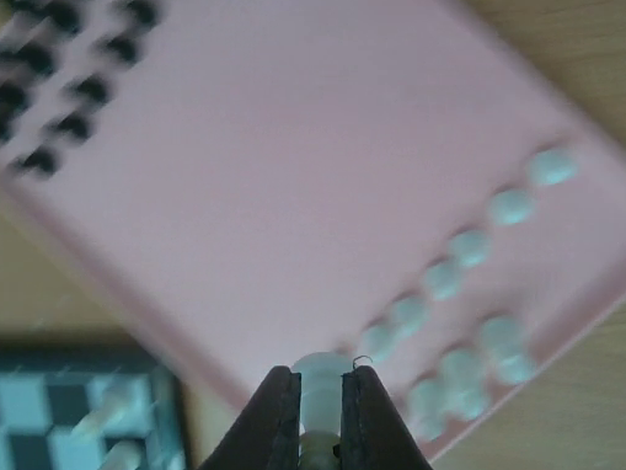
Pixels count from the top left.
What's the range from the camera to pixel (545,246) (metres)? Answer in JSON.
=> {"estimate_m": 0.222}
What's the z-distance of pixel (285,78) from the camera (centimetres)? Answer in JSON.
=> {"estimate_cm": 22.8}
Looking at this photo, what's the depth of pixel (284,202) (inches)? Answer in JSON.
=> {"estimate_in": 9.5}
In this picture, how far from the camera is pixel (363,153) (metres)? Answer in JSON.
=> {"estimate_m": 0.229}
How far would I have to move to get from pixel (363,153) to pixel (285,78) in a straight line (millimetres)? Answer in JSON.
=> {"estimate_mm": 51}
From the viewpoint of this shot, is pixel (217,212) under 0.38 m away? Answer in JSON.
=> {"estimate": true}
